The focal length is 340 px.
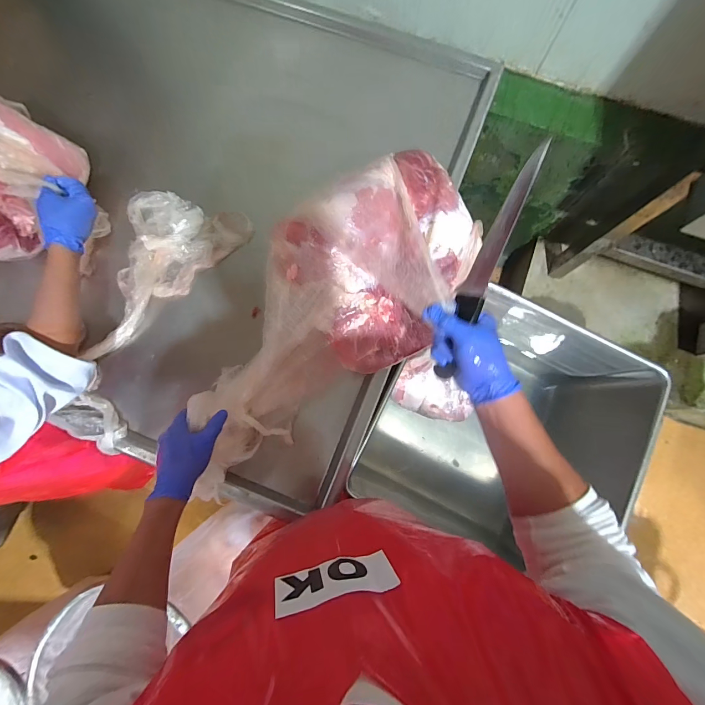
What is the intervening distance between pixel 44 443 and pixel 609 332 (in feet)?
5.930

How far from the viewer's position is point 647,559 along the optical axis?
4.524 ft

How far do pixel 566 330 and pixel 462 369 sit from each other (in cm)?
62.6

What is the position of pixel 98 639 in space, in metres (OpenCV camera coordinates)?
(-0.266, 0.301, 0.361)

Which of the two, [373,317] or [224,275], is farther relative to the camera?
[224,275]

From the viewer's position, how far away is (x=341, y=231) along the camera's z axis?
1.742ft

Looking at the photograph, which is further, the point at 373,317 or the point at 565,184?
the point at 565,184

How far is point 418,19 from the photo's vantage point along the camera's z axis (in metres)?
0.949

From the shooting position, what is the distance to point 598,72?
3.019 feet

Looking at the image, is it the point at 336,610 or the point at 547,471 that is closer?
the point at 336,610

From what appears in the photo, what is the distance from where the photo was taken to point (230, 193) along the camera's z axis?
805 mm

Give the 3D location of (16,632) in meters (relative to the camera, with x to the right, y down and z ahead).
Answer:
(-0.905, 0.754, 0.929)

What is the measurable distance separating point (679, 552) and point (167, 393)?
6.273 feet

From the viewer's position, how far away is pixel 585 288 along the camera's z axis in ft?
4.608

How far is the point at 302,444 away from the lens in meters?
0.704

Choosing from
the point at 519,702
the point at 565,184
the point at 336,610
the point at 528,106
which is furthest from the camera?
the point at 565,184

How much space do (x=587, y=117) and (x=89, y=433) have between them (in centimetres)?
147.2

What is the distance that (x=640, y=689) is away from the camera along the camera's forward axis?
7.08 inches

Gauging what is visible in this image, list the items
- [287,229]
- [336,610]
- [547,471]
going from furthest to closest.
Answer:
[287,229] > [547,471] > [336,610]

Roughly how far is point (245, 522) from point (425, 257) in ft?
3.895

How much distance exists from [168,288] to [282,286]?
13.21 inches

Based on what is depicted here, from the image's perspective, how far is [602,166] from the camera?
1067 millimetres

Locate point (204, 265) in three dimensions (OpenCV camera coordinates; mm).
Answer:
(-324, -191, 753)
